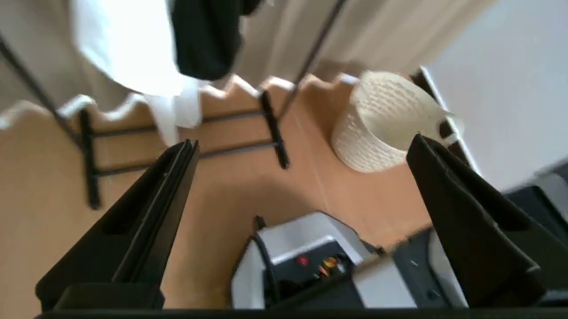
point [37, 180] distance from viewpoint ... 104 centimeters
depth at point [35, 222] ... 98 centimeters
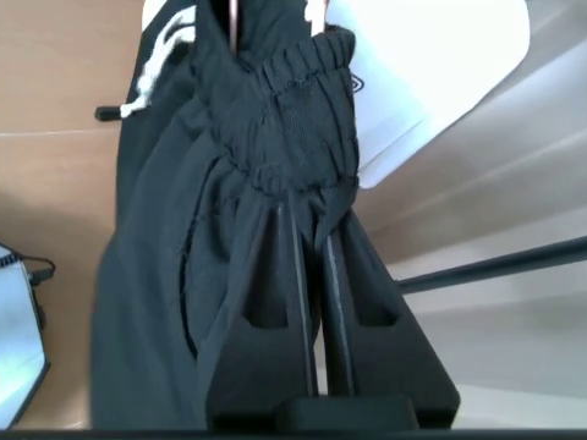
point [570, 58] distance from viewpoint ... 52 centimeters
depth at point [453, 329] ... 80 centimeters
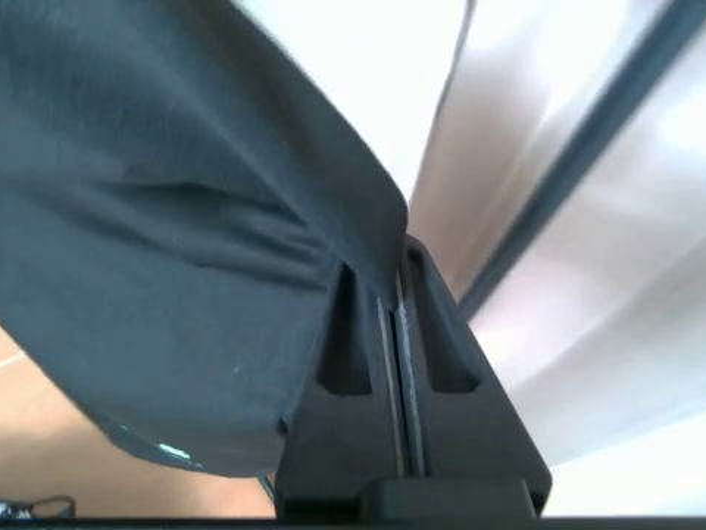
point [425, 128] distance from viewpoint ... 61 centimeters
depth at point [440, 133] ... 63 centimeters
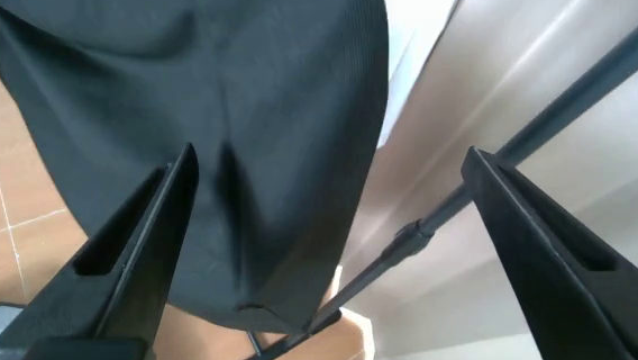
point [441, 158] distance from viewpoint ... 69 centimeters
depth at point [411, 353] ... 115 centimeters
